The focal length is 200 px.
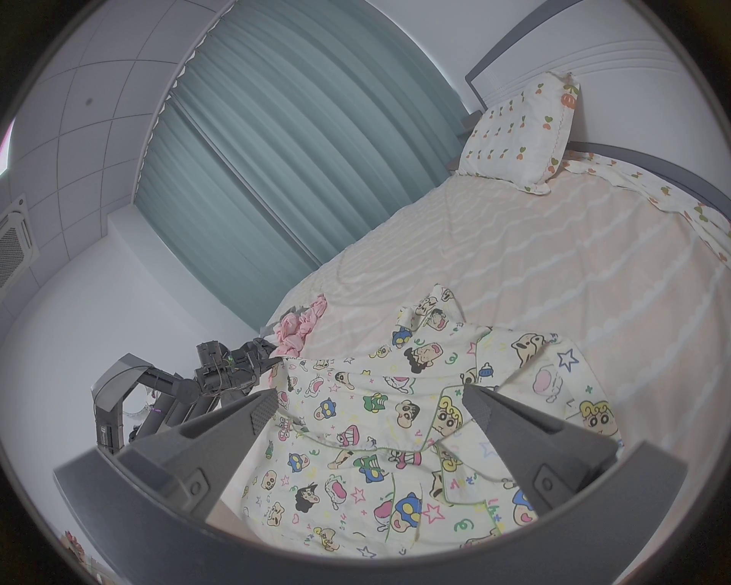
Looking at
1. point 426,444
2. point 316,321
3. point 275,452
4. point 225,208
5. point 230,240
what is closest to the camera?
point 426,444

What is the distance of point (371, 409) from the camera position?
0.950ft

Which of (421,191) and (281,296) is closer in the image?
(421,191)

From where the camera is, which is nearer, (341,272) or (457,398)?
(457,398)

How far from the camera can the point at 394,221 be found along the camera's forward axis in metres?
1.087

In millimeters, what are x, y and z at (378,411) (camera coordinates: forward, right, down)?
(278, 20, 184)

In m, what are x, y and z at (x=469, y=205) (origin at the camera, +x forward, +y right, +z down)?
(0.581, 0.350, -0.291)

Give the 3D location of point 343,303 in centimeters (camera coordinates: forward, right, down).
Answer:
(68.7, -7.5, 3.8)

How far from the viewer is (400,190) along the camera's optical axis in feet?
4.406

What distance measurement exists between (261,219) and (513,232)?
1830 mm

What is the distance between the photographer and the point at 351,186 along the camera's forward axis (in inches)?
53.67

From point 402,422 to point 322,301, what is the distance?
25.92 inches

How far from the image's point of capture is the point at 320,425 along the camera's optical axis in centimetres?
33.1

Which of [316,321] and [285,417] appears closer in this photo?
[285,417]

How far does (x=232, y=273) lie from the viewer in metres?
1.990

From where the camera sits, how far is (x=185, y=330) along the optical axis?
1851 millimetres

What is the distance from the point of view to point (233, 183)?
1.404 meters

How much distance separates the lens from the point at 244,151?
124.7 centimetres

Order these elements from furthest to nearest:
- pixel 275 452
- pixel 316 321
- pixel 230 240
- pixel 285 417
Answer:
pixel 230 240
pixel 316 321
pixel 285 417
pixel 275 452

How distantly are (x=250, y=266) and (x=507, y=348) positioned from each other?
2228 mm

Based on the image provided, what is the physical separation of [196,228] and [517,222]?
261.0 cm

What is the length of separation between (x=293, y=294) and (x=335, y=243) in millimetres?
558

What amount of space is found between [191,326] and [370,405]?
8.899 feet
